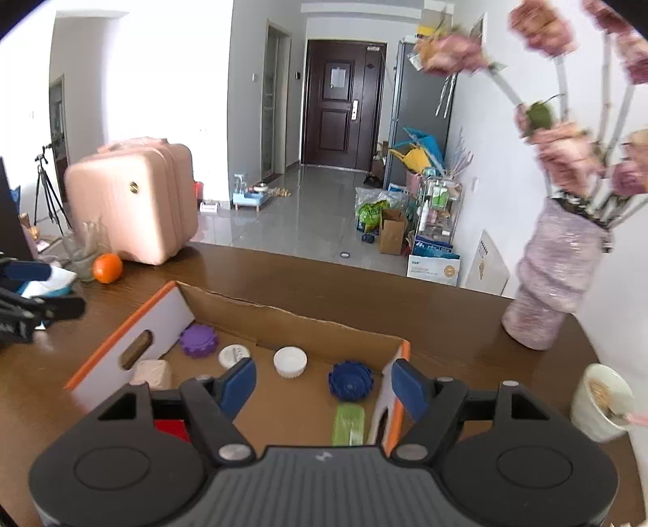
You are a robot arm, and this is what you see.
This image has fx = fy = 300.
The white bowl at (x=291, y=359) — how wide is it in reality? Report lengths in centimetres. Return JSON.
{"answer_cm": 4.0}
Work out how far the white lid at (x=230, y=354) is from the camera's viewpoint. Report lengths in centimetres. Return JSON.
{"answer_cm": 36.2}
